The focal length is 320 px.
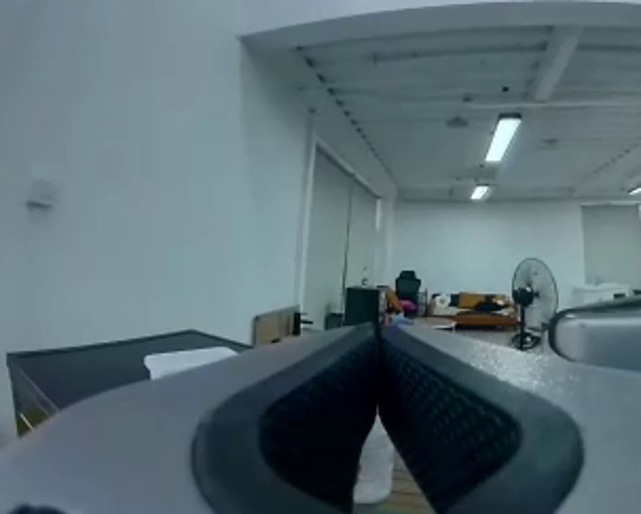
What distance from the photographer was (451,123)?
87.62 inches

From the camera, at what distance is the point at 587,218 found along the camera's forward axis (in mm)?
4293

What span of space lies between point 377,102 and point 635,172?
13.415ft

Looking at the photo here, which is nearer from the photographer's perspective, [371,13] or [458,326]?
[371,13]

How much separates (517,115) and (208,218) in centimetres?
225.6

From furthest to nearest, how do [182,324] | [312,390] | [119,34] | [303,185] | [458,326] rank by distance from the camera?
1. [458,326]
2. [303,185]
3. [182,324]
4. [119,34]
5. [312,390]

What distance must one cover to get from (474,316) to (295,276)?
3.599 m

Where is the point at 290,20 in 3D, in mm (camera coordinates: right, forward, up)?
(-205, 1438, 1278)

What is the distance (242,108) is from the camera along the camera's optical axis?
1731 mm

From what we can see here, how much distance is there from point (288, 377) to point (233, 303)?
6.225ft

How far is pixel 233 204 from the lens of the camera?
179.8cm

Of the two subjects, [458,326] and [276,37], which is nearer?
[276,37]

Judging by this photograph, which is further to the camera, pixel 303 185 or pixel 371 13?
pixel 303 185

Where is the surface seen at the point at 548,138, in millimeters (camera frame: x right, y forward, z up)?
(2456, 2719, 1168)

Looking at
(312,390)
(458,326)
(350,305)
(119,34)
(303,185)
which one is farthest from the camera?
(458,326)

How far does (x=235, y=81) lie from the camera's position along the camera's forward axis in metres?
1.623

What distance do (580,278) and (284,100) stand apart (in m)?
5.352

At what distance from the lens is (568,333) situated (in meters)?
0.121

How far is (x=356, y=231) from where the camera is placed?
4.265 meters

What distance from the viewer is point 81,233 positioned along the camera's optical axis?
1034 millimetres

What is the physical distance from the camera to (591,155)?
9.573ft

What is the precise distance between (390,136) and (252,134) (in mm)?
1993

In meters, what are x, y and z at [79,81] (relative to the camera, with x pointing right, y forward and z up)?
(-0.871, 0.883, 0.546)
